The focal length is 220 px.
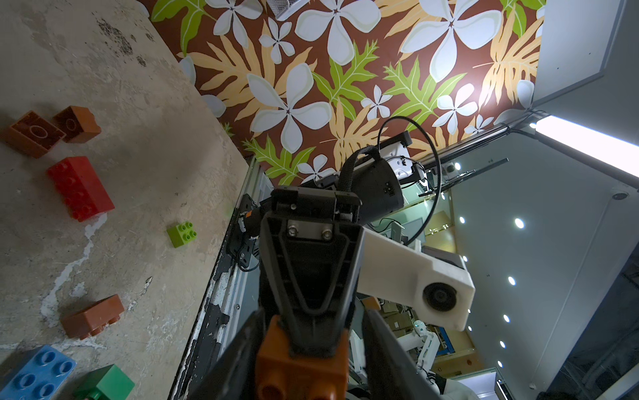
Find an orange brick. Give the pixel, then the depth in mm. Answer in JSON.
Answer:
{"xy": [301, 366], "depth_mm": 73}

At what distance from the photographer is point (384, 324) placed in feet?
0.267

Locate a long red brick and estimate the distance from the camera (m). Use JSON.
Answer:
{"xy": [80, 187], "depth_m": 0.248}

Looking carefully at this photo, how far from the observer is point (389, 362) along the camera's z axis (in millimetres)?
66

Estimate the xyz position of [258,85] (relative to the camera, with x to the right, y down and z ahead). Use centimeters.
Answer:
(-17.8, -31.2, 67.3)

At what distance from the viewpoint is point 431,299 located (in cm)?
15.0

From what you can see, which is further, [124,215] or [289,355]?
[124,215]

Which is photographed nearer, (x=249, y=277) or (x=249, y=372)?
(x=249, y=372)

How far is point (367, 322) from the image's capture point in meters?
0.090

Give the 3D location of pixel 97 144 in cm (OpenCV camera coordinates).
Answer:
(-30.4, -6.7, 30.8)

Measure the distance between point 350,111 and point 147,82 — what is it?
1.734 ft

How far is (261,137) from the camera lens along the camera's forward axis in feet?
2.507

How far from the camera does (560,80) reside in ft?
2.336

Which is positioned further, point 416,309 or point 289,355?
point 416,309

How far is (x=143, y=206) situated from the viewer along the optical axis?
13.40 inches

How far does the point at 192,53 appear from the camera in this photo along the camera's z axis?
0.624m

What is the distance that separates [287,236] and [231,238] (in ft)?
1.365

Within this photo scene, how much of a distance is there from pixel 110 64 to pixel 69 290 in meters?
0.345

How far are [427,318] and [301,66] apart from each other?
2.185 ft
